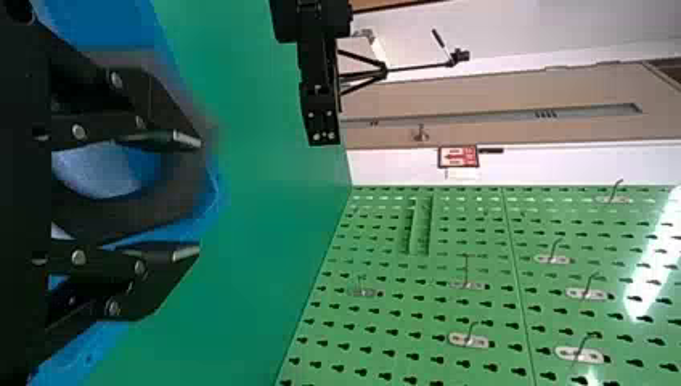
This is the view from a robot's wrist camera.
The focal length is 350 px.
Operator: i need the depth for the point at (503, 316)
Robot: Approximately 75.0 centimeters
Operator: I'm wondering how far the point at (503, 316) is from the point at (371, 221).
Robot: Approximately 46.4 centimeters
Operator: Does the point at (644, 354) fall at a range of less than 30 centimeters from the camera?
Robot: No
